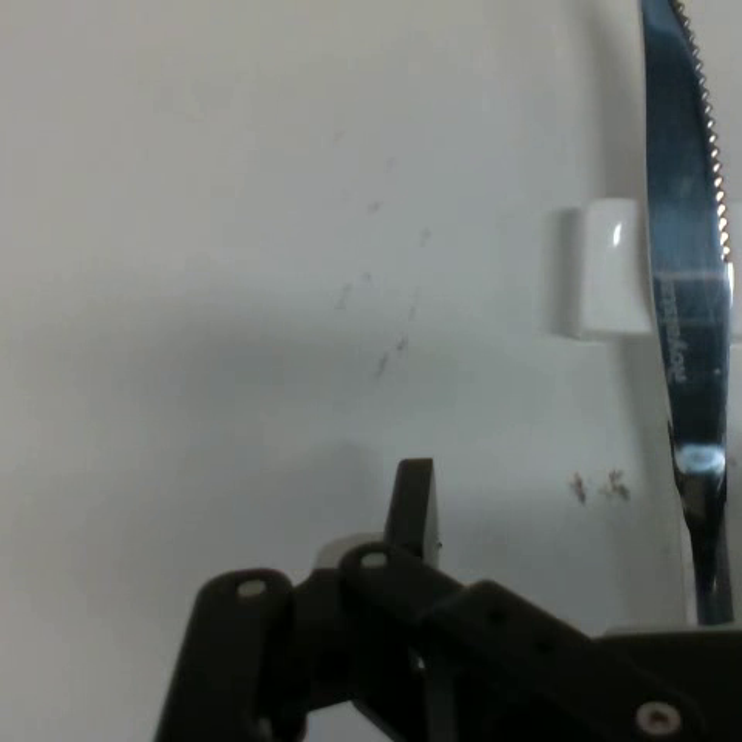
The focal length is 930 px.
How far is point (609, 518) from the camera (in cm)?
22.4
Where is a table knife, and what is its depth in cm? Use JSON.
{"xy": [691, 309], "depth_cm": 20.6}
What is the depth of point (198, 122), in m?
0.242
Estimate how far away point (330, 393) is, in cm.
23.5
